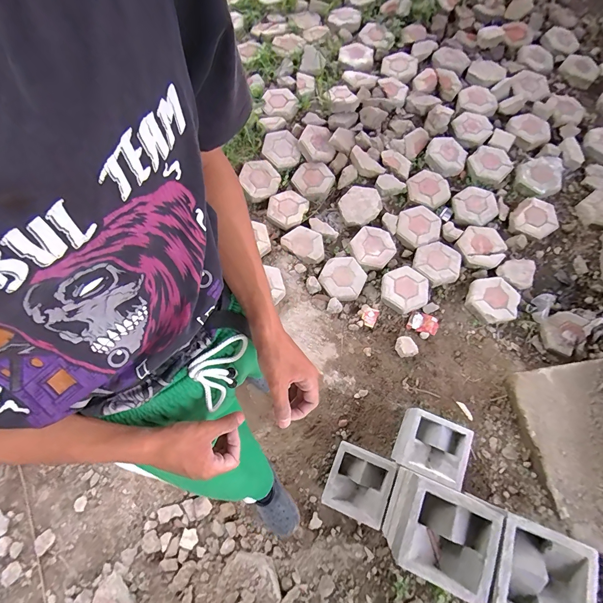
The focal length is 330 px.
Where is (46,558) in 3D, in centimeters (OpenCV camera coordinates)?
(-91.0, 91.6, 116.2)

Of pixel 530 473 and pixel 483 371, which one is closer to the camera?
pixel 530 473

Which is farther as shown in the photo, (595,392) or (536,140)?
(536,140)

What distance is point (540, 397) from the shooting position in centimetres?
122.3

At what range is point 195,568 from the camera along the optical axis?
114.0cm

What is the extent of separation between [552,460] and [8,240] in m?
1.518

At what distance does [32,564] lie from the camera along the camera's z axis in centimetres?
115.8

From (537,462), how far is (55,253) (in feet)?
4.918

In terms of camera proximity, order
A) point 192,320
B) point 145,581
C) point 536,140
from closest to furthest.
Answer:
point 192,320
point 145,581
point 536,140

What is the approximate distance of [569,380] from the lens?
1.215 meters

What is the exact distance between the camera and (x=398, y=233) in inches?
60.83

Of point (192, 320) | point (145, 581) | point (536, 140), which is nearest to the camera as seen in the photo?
point (192, 320)

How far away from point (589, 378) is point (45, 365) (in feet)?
5.224

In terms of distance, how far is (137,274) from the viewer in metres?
0.280

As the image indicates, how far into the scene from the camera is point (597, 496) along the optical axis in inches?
41.72

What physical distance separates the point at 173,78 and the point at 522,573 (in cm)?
107.8

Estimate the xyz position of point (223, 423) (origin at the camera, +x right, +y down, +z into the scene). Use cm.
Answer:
(-10.2, 16.0, 42.8)

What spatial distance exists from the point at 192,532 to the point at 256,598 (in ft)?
1.023

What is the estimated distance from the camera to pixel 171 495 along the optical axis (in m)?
1.234

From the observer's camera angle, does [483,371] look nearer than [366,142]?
Yes

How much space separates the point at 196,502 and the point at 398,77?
7.167ft

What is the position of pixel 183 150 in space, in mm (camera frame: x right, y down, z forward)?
(-89, -114, 245)

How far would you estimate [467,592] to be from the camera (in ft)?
2.360
